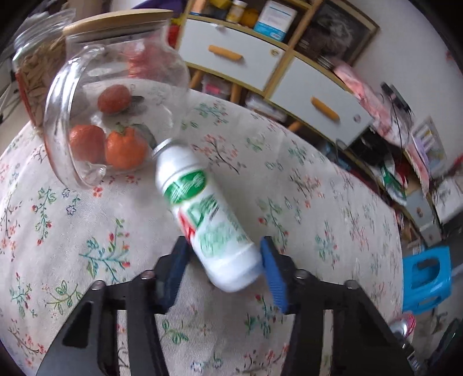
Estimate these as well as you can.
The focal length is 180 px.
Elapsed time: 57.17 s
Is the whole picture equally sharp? No, parts of it look soft, including the white cylindrical item near the gripper.
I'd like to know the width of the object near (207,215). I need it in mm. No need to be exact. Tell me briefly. Somewhere near 35 millimeters.
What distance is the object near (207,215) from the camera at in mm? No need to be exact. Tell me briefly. It's 106 millimeters away.
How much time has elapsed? 57.17 s
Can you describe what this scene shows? A dark two-fingered gripper reaches toward a white cylindrical item with green and red markings on a surface covered in a small floral print. A clear jar with a wooden lid and a few reddish-orange round items inside lies near the item. White drawers with wooden handles and more floral fabric can be seen in the background.
